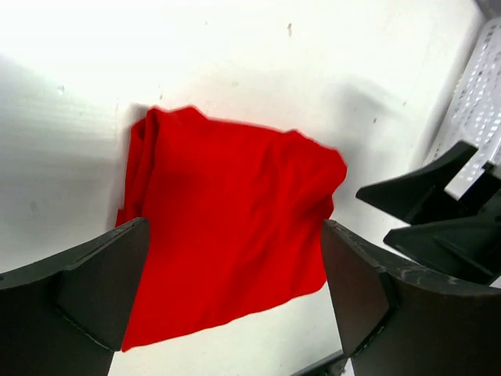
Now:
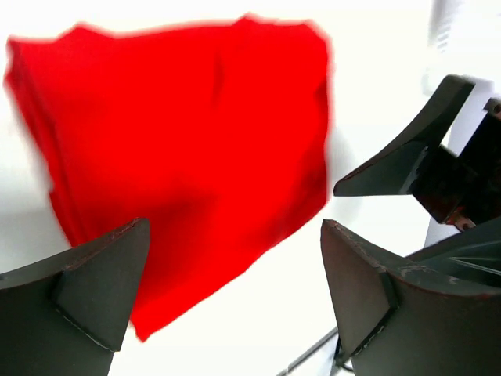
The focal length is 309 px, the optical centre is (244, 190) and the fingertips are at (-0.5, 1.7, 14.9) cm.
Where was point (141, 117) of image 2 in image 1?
[208, 176]
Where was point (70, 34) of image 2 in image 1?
[185, 110]
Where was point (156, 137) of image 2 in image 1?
[213, 192]
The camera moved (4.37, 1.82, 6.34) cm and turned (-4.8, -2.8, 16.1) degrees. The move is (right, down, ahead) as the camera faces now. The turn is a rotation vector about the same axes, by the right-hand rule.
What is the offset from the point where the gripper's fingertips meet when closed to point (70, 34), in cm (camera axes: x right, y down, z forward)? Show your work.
Match in image 1: (185, 110)
Lens distortion: small
Corrected for the turn = (185, 110) rotated by (4.8, 2.8, -16.1) degrees = (175, 101)
Parallax in x = 175 - 70 = 105 px
Pixels from centre = 175 - 244 = -69 px
Depth = (focal length * move right - pixels from centre * move ahead) / parallax = (309 * 4.37 - (-69) * 6.34) / 105 = (1350.33 - (-437.46)) / 105 = 1787.79 / 105 = 17.0 cm
Right of the camera ~ -9.7 cm
Down from the camera ~ -8.7 cm
From the fingertips = (right, down, depth) - fingertips = (-9.7, -8.7, 17.0) - (-0.5, 1.7, 14.9) = (-9.2, -10.4, 2.1) cm
Between the fingers? no
